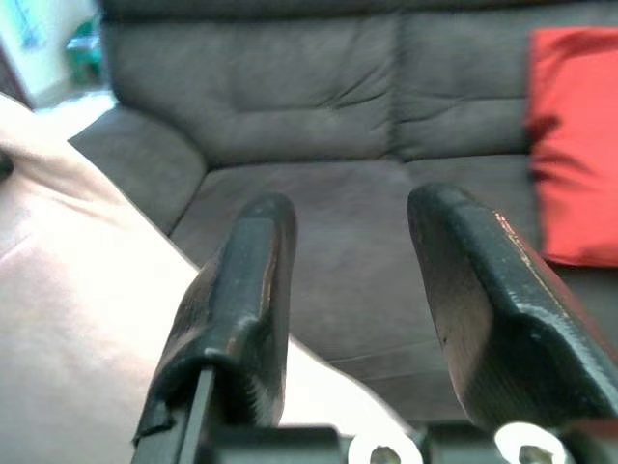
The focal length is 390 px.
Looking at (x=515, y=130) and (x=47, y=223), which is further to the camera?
(x=515, y=130)

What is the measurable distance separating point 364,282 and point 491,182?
0.370 meters

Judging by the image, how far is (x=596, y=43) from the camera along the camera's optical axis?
82.0 cm

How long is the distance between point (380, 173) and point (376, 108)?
6.55 inches

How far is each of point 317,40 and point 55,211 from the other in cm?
78.7

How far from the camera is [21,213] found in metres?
0.182

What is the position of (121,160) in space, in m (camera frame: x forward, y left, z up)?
(0.720, 0.346, 0.117)

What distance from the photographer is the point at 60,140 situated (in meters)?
0.192

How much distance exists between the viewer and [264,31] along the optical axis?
85.3 cm

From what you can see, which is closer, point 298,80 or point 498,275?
point 498,275

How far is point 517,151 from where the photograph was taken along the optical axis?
0.892 metres

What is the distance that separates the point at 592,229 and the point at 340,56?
0.592 meters

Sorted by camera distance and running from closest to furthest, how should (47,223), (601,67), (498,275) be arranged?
(498,275)
(47,223)
(601,67)

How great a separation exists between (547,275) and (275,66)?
2.884ft

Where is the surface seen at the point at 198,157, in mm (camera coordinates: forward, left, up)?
(905, 255, 156)

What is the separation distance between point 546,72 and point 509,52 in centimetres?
8.7

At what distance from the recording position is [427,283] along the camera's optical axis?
89 mm

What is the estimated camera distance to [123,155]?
0.737 meters

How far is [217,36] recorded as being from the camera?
2.797 feet

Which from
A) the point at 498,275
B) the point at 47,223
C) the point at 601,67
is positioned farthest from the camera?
the point at 601,67

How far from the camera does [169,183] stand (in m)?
0.769

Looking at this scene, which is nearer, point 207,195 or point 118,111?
point 207,195

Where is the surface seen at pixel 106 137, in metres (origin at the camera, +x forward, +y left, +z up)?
(0.782, 0.405, 0.174)
